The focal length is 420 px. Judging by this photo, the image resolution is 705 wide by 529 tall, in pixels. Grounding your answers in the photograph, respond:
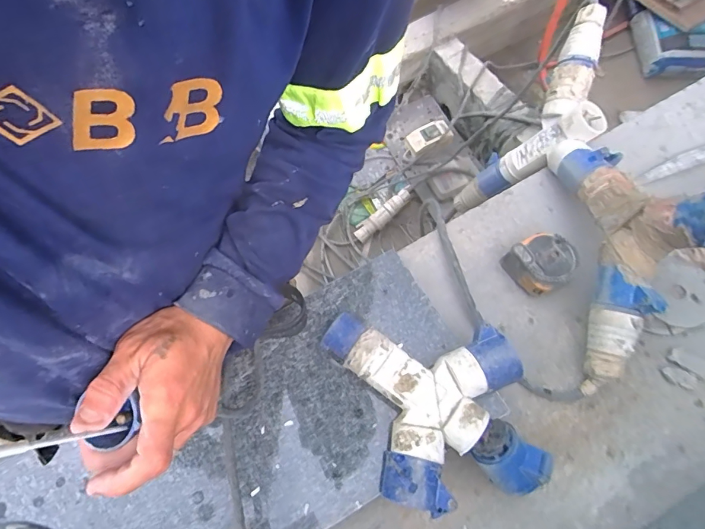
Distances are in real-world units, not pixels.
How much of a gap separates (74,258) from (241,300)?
12.6 cm

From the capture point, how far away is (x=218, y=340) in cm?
31.0

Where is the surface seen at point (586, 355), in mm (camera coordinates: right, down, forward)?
(251, 98, 478)

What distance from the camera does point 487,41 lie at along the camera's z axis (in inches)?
56.84

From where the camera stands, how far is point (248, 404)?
1.480 ft

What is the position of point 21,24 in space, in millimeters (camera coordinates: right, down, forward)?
(-108, -78, 130)

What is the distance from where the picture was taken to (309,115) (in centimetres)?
32.0

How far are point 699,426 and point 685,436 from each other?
0.067 feet

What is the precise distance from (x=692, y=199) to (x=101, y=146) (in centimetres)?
48.2

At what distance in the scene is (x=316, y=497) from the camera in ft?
1.368

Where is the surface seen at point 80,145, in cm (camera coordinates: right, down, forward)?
(-11.6, -5.1, 17.2)

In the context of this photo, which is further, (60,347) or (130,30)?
(60,347)

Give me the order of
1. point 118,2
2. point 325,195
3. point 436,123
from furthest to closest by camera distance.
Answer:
point 436,123 > point 325,195 > point 118,2

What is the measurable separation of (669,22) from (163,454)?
1.812 meters

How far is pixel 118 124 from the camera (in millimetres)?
174

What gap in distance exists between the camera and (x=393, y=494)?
1.254 feet

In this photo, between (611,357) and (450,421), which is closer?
(450,421)

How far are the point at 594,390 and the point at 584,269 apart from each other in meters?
0.140

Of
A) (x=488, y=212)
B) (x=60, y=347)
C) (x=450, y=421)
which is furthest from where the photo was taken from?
(x=488, y=212)

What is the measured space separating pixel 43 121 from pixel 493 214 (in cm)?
52.7

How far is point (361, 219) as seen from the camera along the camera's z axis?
1.357m

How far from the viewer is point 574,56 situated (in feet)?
1.913

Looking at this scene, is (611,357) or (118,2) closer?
(118,2)
